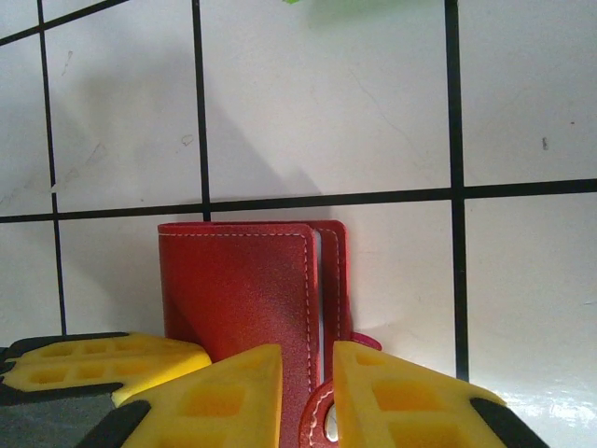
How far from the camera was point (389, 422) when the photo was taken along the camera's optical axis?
0.058 m

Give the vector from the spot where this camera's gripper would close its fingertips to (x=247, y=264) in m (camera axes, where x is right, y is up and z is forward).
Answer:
(-0.020, 0.022, 0.036)

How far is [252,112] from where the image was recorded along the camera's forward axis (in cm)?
14.7

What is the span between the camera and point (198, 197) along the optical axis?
0.525ft

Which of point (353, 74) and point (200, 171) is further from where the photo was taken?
point (200, 171)

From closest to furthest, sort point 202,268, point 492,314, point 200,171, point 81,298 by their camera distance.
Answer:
point 492,314 → point 202,268 → point 200,171 → point 81,298

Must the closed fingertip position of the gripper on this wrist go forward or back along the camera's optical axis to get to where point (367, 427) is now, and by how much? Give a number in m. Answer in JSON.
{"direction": "back", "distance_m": 0.037}

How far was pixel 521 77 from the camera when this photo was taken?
0.364ft

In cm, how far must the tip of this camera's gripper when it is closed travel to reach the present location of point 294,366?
3.4

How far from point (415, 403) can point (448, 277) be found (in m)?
0.060

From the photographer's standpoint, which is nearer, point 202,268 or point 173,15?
point 202,268

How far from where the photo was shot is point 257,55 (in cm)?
14.5

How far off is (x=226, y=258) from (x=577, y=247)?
0.366 feet

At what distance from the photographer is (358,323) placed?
0.444 feet

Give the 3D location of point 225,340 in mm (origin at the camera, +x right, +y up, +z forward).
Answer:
(-27, -42, 136)

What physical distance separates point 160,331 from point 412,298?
117 mm

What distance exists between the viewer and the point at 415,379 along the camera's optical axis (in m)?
0.070

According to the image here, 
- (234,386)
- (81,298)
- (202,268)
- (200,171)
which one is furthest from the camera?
(81,298)

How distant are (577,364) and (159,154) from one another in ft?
0.572

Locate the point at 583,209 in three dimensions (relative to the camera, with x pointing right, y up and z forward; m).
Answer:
(0.084, 0.005, 0.107)

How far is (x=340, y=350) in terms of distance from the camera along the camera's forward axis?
0.084 m

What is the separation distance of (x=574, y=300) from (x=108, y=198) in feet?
0.636

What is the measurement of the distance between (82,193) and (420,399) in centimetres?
18.6

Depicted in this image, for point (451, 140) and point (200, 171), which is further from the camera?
point (200, 171)

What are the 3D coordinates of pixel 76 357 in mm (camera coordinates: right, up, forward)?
(-77, -45, 126)

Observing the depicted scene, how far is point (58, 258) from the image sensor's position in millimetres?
198

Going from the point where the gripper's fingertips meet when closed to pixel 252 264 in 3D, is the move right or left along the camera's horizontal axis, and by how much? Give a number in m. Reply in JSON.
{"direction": "left", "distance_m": 0.018}
